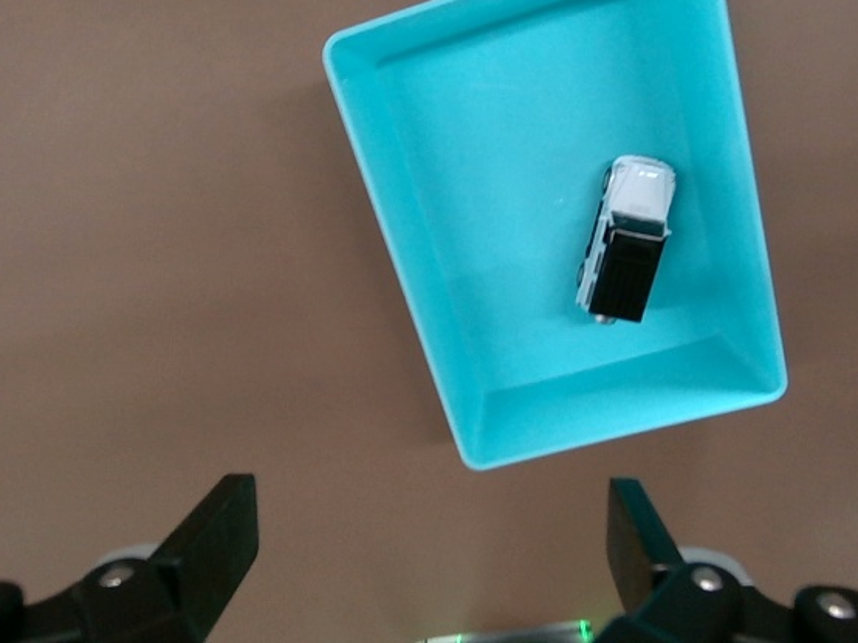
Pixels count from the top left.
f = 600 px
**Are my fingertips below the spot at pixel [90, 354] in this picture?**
yes

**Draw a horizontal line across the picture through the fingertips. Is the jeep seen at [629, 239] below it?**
no

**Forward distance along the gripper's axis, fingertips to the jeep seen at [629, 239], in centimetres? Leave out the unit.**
29.1

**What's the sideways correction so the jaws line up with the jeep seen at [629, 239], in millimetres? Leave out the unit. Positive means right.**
127

